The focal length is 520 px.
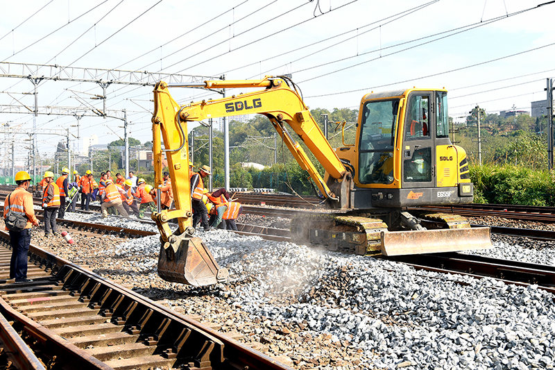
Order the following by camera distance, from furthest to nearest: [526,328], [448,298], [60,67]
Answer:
[60,67] > [448,298] > [526,328]

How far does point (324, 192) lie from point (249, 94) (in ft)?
9.04

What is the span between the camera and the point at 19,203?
888 centimetres

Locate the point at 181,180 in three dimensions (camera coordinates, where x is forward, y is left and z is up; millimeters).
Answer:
(7859, 1441, 62)

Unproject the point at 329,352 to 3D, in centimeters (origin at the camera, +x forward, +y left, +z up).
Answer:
(557, -55, -178)

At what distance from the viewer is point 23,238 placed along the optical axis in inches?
353

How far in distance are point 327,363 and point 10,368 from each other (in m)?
3.08

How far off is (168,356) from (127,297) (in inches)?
72.9

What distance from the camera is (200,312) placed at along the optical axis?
280 inches

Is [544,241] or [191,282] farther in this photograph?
[544,241]

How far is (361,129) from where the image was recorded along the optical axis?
10805mm

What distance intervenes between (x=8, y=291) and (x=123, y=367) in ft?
13.5

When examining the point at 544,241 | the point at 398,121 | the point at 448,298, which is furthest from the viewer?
the point at 544,241

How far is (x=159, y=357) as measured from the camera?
5.30 m

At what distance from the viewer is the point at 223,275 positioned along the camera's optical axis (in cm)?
782

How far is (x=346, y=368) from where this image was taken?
5.08m

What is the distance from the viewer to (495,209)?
62.0 ft

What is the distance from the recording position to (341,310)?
6.85m

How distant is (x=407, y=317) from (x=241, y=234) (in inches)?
298

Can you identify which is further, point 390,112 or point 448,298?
point 390,112

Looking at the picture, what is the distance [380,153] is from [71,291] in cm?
621

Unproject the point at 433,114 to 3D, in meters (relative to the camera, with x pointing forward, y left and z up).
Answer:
(10.41, -3.09, 1.40)

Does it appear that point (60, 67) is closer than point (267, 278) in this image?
No
